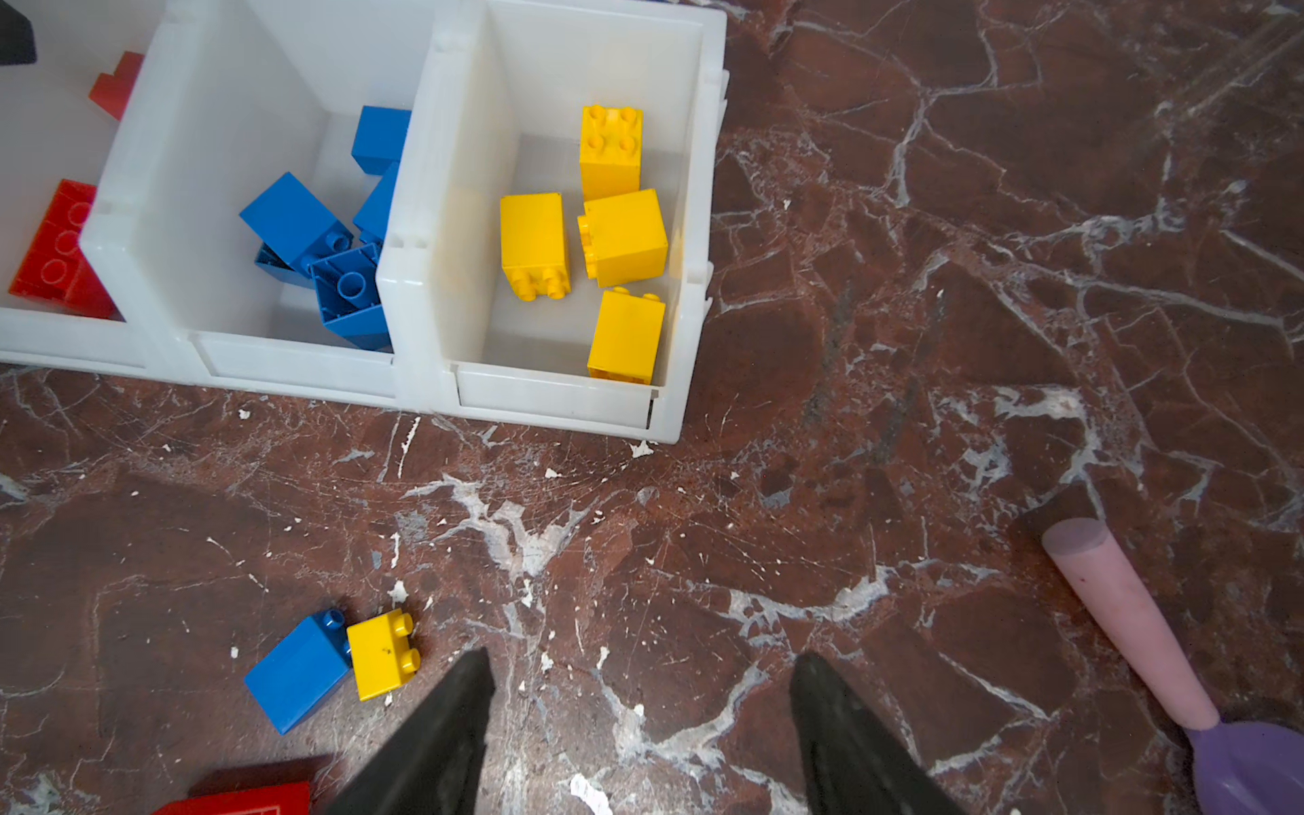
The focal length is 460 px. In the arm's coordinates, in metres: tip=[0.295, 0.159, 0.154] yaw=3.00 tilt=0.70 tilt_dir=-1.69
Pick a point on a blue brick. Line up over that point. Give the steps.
Blue brick: pixel (305, 666)
Going straight down, the gripper lands at: (635, 583)
Gap right in the picture ≈ -0.153 m
Gap up in the picture ≈ -0.033 m
Picture right, in the arm's axes = (cos(yaw), sin(yaw)) = (cos(3.00), sin(3.00)) = (-0.990, 0.141)
Picture up, in the arm's axes = (-sin(yaw), cos(yaw)) = (-0.141, -0.990)
Move = gap right × picture right + gap up × picture up = -0.153 × (-0.990, 0.141) + (-0.033) × (-0.141, -0.990) = (0.156, 0.011) m
New position = tip + move = (0.295, 0.159) + (0.156, 0.011) = (0.451, 0.170) m
Length of the move = √(0.156² + 0.011²) = 0.156 m
Already lined up (within 0.02 m)? 0.156 ≥ 0.02, so no
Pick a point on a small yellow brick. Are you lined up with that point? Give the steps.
Small yellow brick: pixel (627, 337)
Going straight down, the gripper lands at: (635, 583)
Gap right in the picture ≈ -0.004 m
Gap up in the picture ≈ 0.112 m
Picture right, in the arm's axes = (cos(yaw), sin(yaw)) = (cos(3.00), sin(3.00)) = (-0.990, 0.141)
Picture up, in the arm's axes = (-sin(yaw), cos(yaw)) = (-0.141, -0.990)
Move = gap right × picture right + gap up × picture up = -0.004 × (-0.990, 0.141) + 0.112 × (-0.141, -0.990) = (-0.012, -0.111) m
New position = tip + move = (0.295, 0.159) + (-0.012, -0.111) = (0.283, 0.048) m
Length of the move = √((-0.012)² + (-0.111)²) = 0.112 m
Lined up (within 0.02 m)? 0.112 ≥ 0.02, so no
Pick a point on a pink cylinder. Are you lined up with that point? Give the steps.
Pink cylinder: pixel (1080, 545)
Going straight down, the gripper lands at: (635, 583)
Gap right in the picture ≈ 0.207 m
Gap up in the picture ≈ 0.018 m
Picture right, in the arm's axes = (cos(yaw), sin(yaw)) = (cos(3.00), sin(3.00)) = (-0.990, 0.141)
Picture up, in the arm's axes = (-sin(yaw), cos(yaw)) = (-0.141, -0.990)
Move = gap right × picture right + gap up × picture up = 0.207 × (-0.990, 0.141) + 0.018 × (-0.141, -0.990) = (-0.207, 0.011) m
New position = tip + move = (0.295, 0.159) + (-0.207, 0.011) = (0.088, 0.170) m
Length of the move = √((-0.207)² + 0.011²) = 0.207 m
Lined up (within 0.02 m)? 0.207 ≥ 0.02, so no
